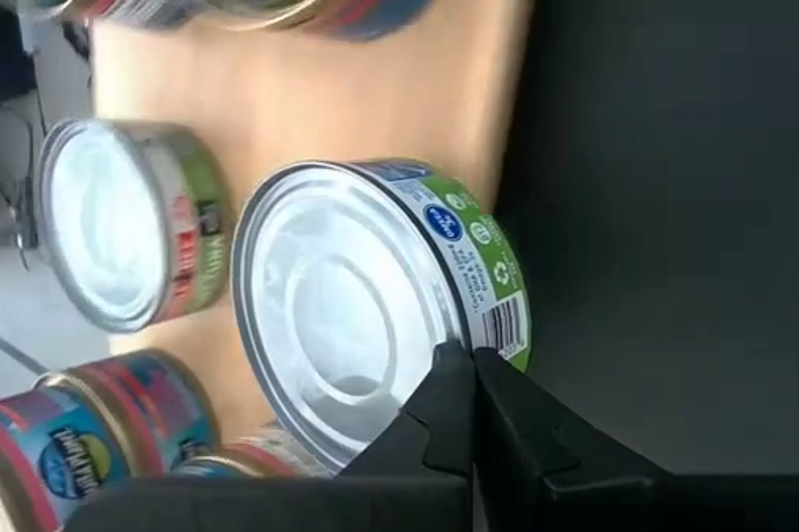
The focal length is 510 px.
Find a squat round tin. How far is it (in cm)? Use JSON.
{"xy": [130, 196], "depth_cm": 18.7}
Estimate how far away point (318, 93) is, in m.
0.174
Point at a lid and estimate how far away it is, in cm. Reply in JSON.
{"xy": [345, 299], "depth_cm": 12.7}
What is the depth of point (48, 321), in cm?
222.6
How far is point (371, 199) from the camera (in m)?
0.115
